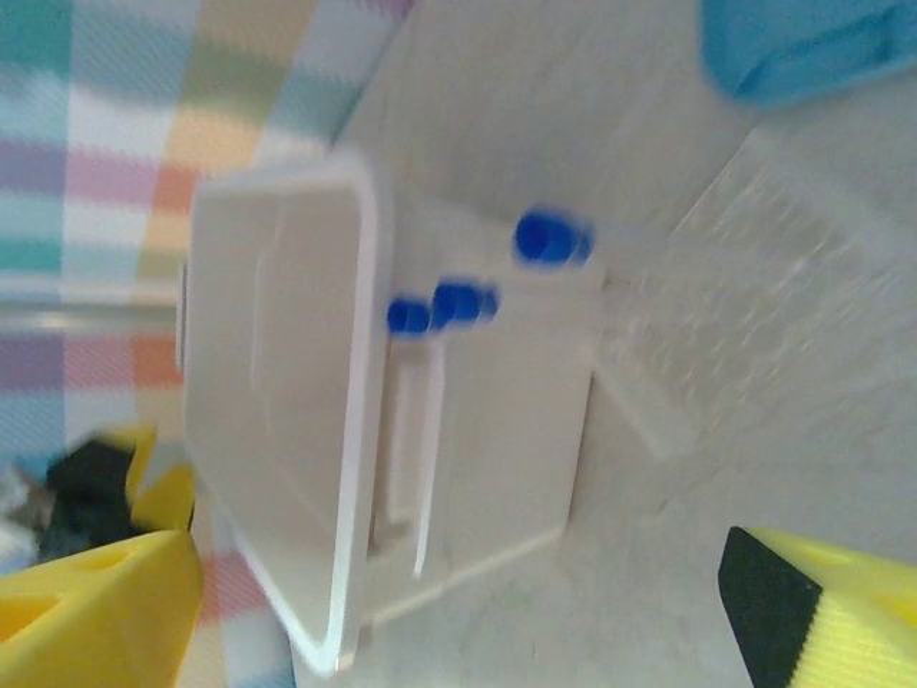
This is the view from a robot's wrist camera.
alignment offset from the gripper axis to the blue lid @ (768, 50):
Right: 5.6 in / up: 3.2 in
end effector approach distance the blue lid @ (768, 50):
8.7 in
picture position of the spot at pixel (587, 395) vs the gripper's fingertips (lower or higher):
Higher
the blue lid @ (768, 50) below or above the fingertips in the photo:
Above
